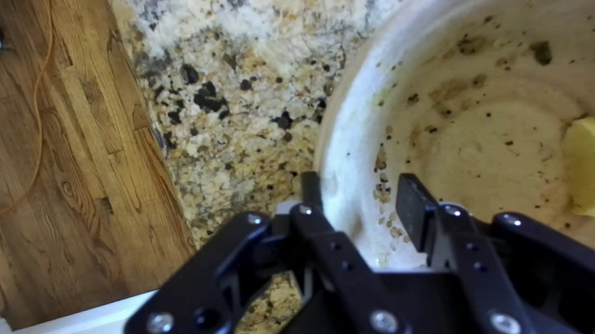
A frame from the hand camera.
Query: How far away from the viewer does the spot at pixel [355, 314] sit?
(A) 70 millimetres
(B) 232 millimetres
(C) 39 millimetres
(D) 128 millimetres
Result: A
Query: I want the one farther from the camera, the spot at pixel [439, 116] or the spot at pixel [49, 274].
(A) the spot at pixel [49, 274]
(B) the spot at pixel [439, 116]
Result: A
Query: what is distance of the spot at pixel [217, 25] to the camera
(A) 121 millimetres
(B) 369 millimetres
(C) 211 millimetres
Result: C
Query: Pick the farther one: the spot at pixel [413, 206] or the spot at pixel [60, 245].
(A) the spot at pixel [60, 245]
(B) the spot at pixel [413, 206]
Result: A
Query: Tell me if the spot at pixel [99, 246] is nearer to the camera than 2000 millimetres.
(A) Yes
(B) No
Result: A
